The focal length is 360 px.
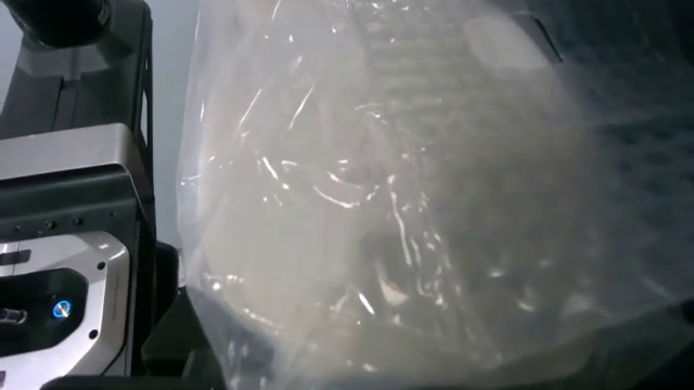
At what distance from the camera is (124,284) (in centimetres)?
33.5

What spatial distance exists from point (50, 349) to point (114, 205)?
0.455ft

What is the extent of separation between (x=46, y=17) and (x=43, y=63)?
53 mm

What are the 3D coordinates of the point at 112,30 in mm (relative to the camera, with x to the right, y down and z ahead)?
(-285, -198, 426)

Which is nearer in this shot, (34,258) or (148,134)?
(34,258)

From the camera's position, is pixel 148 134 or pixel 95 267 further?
pixel 148 134

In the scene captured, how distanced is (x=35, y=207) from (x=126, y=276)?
12.7cm

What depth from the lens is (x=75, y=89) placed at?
0.406m

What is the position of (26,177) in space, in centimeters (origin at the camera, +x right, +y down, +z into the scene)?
(-32.3, -1.8, 35.4)

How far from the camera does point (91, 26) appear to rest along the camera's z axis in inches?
16.10

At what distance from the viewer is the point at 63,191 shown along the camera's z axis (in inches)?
14.31

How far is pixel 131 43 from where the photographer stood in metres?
0.436

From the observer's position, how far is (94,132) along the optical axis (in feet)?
1.218

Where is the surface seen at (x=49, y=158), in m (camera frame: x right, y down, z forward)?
(-0.305, -0.037, 0.360)

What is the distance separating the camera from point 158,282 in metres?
0.398

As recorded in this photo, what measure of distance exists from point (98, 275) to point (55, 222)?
0.087m

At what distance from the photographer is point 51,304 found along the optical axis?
32.6cm

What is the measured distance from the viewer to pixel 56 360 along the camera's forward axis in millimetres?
299

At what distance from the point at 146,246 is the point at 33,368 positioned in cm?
13.0

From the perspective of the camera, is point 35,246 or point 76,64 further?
point 76,64

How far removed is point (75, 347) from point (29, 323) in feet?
0.194
